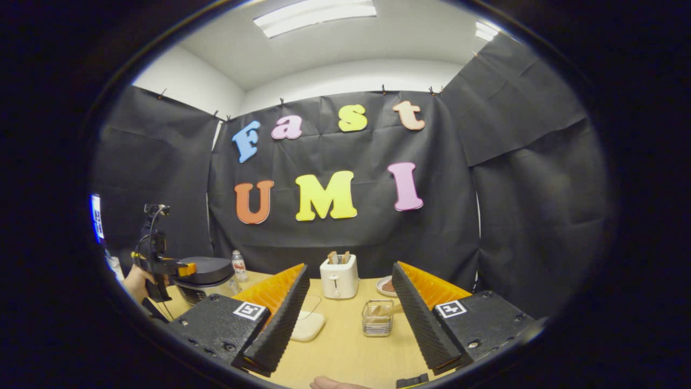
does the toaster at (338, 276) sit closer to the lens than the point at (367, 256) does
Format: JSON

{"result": true}

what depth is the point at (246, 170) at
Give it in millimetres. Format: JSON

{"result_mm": 1070}

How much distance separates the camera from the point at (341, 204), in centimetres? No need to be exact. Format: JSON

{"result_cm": 100}

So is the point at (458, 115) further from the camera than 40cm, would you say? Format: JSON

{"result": true}

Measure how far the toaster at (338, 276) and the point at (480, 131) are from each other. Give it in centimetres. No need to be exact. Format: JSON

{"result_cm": 117}

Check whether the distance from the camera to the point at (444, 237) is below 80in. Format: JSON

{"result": true}

